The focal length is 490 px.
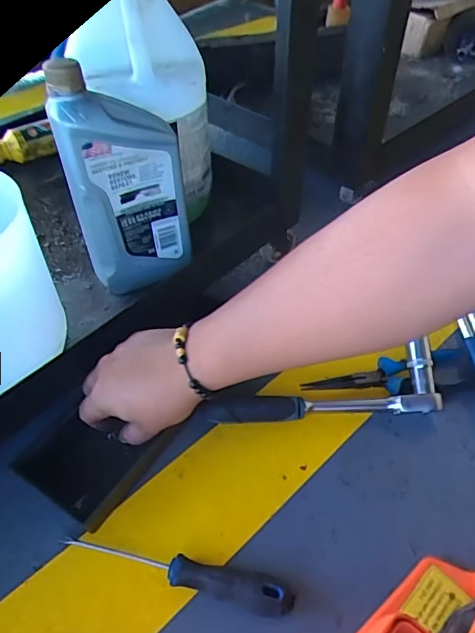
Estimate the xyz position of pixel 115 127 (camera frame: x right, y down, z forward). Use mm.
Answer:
(-104, -162, 424)

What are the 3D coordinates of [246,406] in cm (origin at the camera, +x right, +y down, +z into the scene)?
(0.9, 8.9, 48.6)

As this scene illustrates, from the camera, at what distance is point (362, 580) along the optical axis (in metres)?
0.405

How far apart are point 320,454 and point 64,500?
0.797 ft

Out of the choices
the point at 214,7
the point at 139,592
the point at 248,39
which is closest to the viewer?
the point at 139,592

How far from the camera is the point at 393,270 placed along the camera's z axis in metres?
0.281

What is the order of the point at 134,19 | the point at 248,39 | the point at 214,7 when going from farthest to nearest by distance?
the point at 214,7 > the point at 248,39 > the point at 134,19

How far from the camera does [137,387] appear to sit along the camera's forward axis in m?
0.406

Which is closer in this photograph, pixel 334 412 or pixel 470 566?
pixel 470 566

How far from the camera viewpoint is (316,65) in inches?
37.59

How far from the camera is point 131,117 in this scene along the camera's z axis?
1.441 ft

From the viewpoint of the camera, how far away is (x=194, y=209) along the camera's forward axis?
593mm

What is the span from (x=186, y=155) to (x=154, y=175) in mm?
92

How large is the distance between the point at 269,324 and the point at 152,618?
0.812 ft

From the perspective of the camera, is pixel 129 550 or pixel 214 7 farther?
pixel 214 7

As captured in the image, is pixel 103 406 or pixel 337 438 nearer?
pixel 103 406

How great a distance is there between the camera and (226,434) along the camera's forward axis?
49.2 cm

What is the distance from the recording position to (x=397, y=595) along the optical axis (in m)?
0.385

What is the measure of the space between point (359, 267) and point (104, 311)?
1.052 feet

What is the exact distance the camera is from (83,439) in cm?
45.5

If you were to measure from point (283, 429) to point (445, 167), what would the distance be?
0.995ft

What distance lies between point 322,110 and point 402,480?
2.192ft

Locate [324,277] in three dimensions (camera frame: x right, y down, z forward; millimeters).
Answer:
(55, -24, 309)
